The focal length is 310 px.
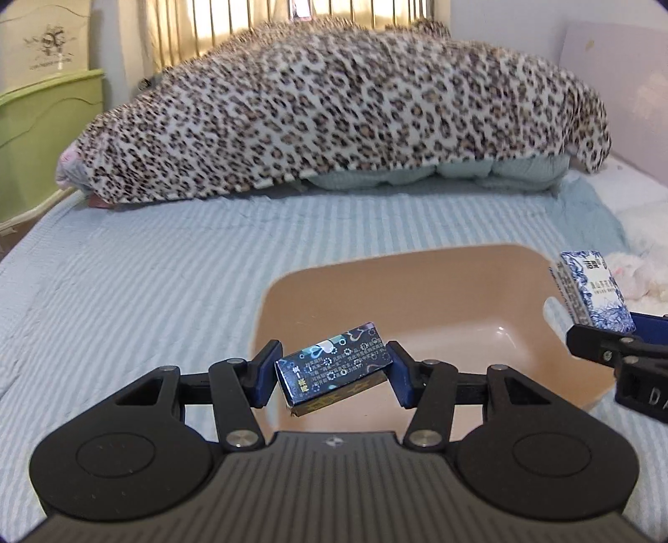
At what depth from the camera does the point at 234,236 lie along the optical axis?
546 mm

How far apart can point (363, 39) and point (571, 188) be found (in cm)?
62.0

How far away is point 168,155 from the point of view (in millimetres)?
615

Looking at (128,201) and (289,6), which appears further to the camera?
(289,6)

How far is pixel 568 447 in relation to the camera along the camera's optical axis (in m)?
0.045

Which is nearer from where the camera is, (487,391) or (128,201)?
(487,391)

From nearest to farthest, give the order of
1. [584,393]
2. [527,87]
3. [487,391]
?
[487,391]
[584,393]
[527,87]

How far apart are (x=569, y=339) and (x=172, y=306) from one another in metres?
0.452

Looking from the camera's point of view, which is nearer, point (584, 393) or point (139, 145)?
point (584, 393)

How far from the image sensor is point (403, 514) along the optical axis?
3.9 cm

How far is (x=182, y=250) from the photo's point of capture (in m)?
0.515

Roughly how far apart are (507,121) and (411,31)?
806 millimetres

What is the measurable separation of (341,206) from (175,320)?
0.381m

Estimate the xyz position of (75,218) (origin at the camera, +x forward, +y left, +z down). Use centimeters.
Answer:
(68.2, 77.9, -16.1)

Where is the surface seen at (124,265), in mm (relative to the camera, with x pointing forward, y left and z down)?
(483, 391, -12)

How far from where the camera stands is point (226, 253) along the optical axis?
0.503 metres

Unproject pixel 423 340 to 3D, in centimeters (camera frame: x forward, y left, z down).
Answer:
(34.9, -10.3, 8.0)

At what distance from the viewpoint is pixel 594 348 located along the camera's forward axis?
0.384ft

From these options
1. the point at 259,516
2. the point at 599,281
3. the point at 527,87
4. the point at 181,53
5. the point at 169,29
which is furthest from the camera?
the point at 181,53

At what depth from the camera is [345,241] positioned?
0.526m

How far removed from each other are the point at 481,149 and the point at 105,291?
30.68 inches

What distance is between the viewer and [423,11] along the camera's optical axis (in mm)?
1048

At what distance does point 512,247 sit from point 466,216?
0.944 ft
